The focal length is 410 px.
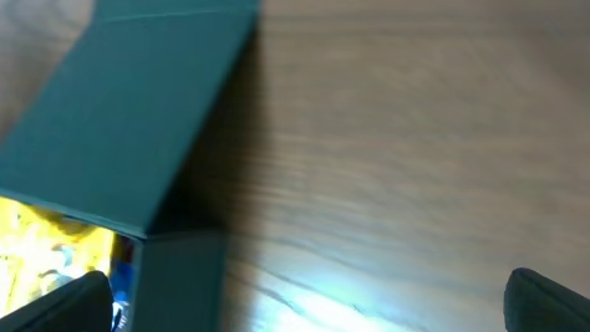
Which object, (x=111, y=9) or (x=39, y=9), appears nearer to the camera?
(x=111, y=9)

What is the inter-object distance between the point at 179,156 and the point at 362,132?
0.381 feet

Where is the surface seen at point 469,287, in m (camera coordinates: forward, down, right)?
(0.223, 0.068, 0.097)

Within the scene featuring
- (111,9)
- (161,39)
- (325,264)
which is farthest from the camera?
(111,9)

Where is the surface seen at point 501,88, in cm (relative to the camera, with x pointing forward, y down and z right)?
(22.0, -4.3, 11.5)

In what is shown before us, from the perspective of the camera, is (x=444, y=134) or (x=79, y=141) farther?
(x=79, y=141)

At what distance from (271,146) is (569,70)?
184 millimetres

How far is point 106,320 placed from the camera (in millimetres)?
96

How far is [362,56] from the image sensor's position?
0.260 m

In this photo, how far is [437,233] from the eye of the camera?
0.233m

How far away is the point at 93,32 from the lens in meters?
0.380

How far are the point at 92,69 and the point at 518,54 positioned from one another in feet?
1.063

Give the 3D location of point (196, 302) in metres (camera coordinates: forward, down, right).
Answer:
(0.283, 0.095, -0.068)

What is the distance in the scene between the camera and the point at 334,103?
268mm

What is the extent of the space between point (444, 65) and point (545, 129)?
0.214ft

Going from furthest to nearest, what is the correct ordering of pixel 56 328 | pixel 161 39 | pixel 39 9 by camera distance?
pixel 39 9
pixel 161 39
pixel 56 328

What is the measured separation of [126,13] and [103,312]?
1.135 ft

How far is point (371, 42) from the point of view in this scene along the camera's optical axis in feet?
0.847

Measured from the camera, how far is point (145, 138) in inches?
10.78

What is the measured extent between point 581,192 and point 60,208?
311mm

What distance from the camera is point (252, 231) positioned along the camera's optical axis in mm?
294

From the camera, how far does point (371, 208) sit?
253mm

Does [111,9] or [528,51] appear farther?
[111,9]
